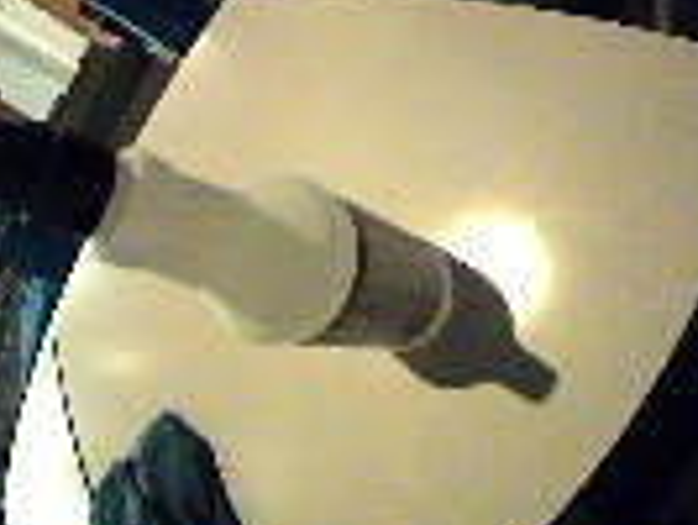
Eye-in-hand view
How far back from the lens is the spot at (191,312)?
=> Around 45.1 cm
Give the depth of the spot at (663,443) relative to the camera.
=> Around 33.2 cm
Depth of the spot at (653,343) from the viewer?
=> Around 18.8 cm
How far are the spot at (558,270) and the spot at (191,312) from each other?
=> Around 38.5 cm
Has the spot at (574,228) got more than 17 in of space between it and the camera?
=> Nope
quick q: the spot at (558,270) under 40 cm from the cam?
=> Yep
